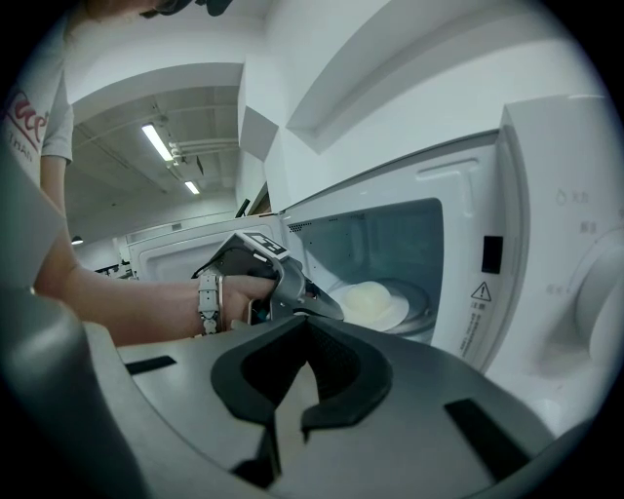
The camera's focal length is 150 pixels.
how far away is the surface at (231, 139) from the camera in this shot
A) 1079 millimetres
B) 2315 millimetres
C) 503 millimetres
B
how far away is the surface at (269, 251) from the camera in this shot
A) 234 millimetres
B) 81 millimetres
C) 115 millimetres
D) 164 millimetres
D
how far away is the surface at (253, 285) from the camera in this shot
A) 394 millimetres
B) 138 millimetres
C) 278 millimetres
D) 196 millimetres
B
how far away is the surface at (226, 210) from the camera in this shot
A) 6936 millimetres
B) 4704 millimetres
B
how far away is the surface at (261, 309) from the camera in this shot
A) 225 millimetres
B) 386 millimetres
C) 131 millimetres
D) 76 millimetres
C
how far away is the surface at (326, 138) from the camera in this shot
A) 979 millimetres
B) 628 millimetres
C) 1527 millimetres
B
